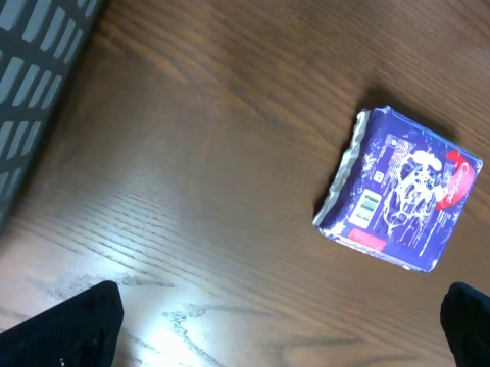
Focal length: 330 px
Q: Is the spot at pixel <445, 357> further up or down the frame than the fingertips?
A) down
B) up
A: A
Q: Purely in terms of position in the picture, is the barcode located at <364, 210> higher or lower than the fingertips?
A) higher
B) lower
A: A
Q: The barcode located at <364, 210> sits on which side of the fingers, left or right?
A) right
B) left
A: A
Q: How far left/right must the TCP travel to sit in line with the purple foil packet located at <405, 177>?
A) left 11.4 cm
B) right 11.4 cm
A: B
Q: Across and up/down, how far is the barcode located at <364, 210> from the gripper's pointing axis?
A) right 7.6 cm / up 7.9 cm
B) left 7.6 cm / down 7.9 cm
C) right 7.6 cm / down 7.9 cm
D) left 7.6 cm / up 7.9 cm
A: C
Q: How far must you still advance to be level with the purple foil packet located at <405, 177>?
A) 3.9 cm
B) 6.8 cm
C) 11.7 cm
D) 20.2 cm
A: D
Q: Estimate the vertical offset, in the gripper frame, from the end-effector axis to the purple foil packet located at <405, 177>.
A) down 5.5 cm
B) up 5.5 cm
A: A
